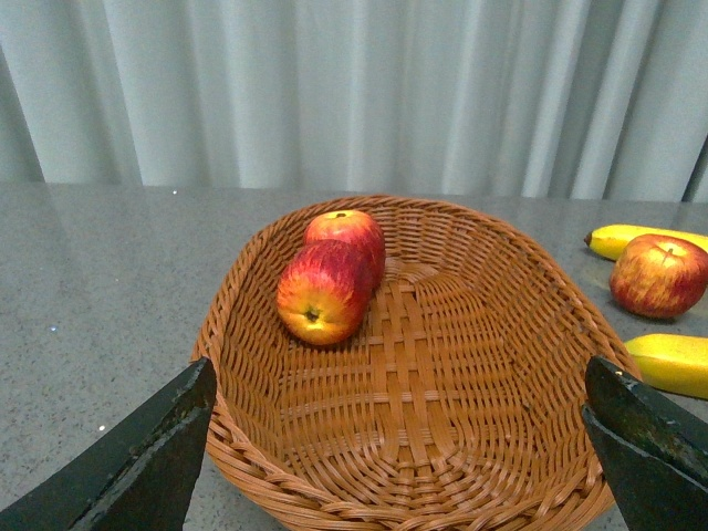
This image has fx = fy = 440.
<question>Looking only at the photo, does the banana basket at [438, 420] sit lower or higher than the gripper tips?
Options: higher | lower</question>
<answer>lower</answer>
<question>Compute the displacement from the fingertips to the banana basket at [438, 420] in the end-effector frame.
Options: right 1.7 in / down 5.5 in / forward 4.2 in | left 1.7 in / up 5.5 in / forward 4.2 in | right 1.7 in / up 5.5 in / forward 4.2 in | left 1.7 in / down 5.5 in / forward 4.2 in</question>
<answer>right 1.7 in / down 5.5 in / forward 4.2 in</answer>
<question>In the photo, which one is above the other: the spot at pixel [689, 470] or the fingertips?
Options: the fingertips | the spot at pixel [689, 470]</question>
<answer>the fingertips</answer>
